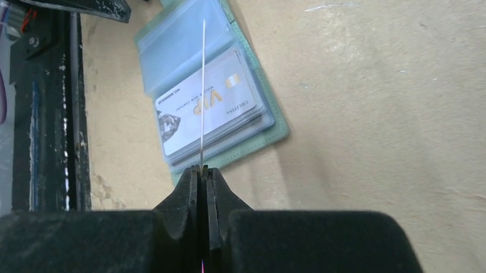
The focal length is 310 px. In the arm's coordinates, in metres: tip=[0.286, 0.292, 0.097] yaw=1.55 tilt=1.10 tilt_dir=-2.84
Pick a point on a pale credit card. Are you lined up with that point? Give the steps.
Pale credit card: at (229, 99)
Going straight down, the gripper lands at: (268, 184)
Error right in the image: about -0.018 m
Error up in the image: about 0.061 m
Image right, in the arm's axes = (cos(yaw), sin(yaw)) = (cos(1.55), sin(1.55)) = (0.021, 1.000)
Image up, in the arm's axes = (-sin(yaw), cos(yaw)) = (-1.000, 0.021)
Move = error right * image right + error up * image up = -0.018 * (0.021, 1.000) + 0.061 * (-1.000, 0.021) = (-0.061, -0.017) m
New position = tip + move = (0.286, 0.292) + (-0.061, -0.017) = (0.225, 0.275) m
Length of the move = sqrt((-0.061)^2 + (-0.017)^2) = 0.063 m
Lined up (within 0.02 m)? 0.063 >= 0.02, so no
